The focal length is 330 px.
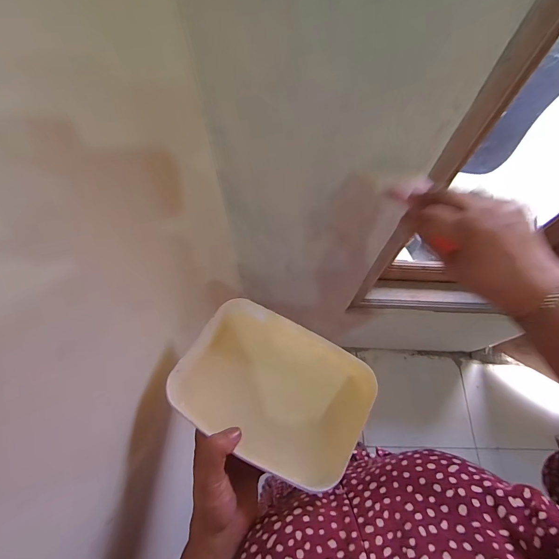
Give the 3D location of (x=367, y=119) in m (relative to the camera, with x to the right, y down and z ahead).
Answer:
(0.095, -0.172, 0.365)

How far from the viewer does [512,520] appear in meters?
0.243

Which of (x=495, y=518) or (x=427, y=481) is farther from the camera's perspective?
(x=427, y=481)

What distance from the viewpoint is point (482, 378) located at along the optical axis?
120.1 cm

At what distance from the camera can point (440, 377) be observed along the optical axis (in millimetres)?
1233

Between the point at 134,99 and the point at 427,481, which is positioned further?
the point at 427,481

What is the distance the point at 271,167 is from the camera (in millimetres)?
433

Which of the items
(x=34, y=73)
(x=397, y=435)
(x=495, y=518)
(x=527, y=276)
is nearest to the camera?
(x=34, y=73)

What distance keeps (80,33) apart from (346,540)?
41.1cm

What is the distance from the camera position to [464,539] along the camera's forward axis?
9.51 inches

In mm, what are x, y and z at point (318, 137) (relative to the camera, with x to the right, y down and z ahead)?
(43, -160, 381)

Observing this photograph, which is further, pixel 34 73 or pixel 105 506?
pixel 105 506

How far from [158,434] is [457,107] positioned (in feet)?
1.624

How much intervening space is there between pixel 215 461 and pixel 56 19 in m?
0.341

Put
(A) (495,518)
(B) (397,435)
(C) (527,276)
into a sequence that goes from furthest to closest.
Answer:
(B) (397,435), (C) (527,276), (A) (495,518)

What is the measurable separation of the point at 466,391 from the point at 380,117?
1173 millimetres

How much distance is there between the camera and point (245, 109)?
0.351m

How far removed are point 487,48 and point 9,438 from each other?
1.477ft

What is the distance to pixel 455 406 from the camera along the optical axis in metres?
1.194

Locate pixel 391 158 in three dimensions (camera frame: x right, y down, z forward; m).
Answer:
(0.134, -0.146, 0.408)

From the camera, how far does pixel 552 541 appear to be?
0.212m

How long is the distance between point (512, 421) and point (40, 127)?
4.680 ft

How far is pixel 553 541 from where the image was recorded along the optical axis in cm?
21.1
